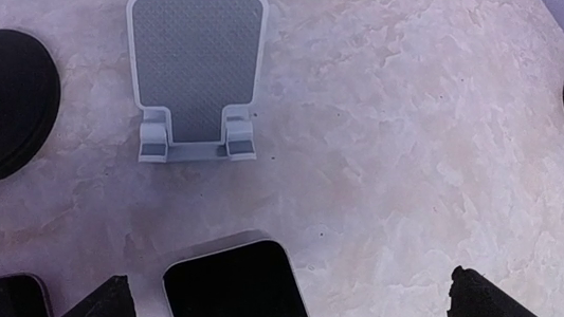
Input: Are the gripper and the dark phone at 236,303 aligned to within 0.04 m?
Output: No
Input: Is the black phone at 1,313 to the gripper's left or to its right?
Output: Aligning the TCP with the black phone at 1,313 requires a shift to the left.
Input: Tell me how much farther the gripper must advance to line up with the dark phone at 236,303. Answer in m.
Output: Depth-wise, along the approach, the dark phone at 236,303 lies in front of the fingers by 0.056 m.
